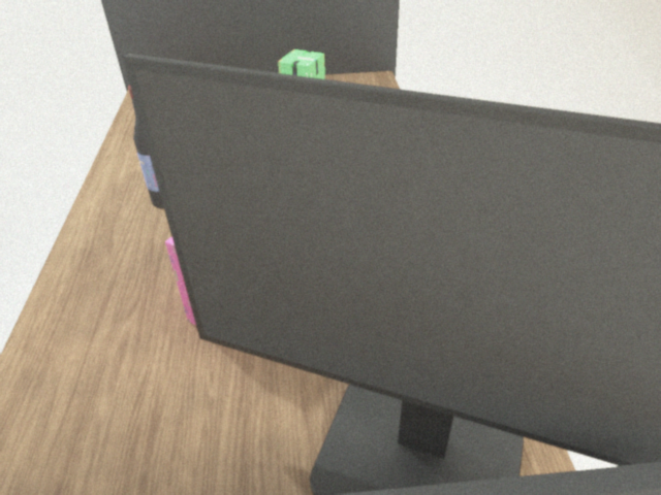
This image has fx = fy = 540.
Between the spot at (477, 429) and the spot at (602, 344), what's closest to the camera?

spot at (602, 344)

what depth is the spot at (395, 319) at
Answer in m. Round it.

0.48

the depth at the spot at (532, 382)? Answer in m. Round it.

0.47

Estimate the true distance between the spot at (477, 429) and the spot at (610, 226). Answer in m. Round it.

0.37

